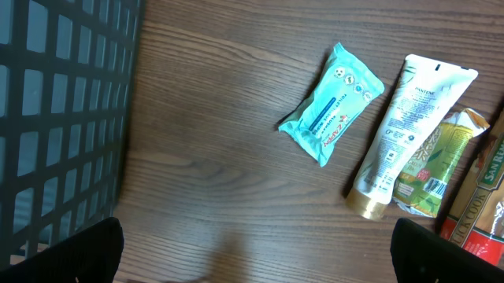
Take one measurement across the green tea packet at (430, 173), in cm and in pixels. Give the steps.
Physical size ~ 14.0 cm
Edges: (408, 212), (468, 109)
Size in pixels = sqrt((468 - 408)**2 + (212 - 109)**2) = 119 px
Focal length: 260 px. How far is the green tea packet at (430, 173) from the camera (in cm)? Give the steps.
Depth = focal length * physical size / size in pixels = 260 * 14.0 / 119 = 30.6 cm
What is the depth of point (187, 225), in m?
0.361
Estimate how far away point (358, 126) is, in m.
0.343
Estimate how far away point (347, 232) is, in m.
0.365
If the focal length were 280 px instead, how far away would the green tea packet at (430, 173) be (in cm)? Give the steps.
Depth = focal length * physical size / size in pixels = 280 * 14.0 / 119 = 32.9 cm
